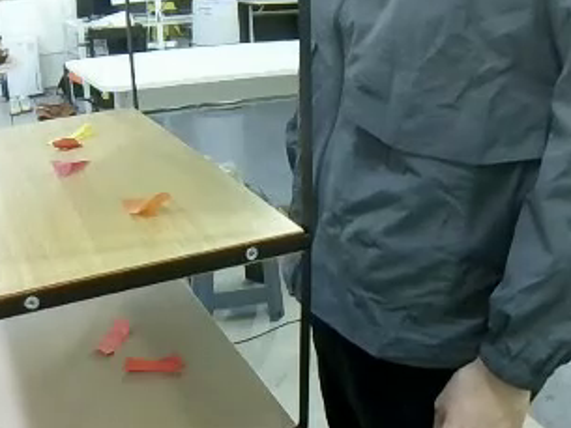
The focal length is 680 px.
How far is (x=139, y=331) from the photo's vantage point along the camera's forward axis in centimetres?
60.4

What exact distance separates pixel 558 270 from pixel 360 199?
0.671 ft

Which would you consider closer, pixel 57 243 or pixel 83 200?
pixel 57 243

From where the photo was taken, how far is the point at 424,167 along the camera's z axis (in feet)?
1.772

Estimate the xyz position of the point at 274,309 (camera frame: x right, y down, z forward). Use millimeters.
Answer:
(-38, 336, 2362)

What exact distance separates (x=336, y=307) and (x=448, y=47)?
276 mm

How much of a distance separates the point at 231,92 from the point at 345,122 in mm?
1316

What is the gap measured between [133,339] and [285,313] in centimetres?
183.4

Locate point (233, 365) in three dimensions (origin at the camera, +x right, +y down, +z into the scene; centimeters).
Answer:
(-4.4, 12.7, 55.6)

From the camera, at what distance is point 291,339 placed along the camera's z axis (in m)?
2.213

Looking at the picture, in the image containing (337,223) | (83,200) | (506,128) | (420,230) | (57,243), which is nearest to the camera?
(57,243)

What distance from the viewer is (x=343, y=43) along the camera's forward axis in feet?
1.985

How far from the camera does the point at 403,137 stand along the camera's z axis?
543 millimetres

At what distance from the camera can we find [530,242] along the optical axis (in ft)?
1.479

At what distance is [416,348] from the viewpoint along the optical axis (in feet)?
1.930

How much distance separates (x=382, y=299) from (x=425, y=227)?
0.085m

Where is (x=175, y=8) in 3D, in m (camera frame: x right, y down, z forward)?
(-0.946, -1.848, 5.764)

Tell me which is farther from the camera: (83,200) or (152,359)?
(152,359)

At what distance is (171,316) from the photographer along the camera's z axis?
0.630 meters

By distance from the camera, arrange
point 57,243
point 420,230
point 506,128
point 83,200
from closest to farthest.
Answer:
1. point 57,243
2. point 83,200
3. point 506,128
4. point 420,230

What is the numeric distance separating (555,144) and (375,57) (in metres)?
0.176

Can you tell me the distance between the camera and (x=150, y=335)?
0.595 m
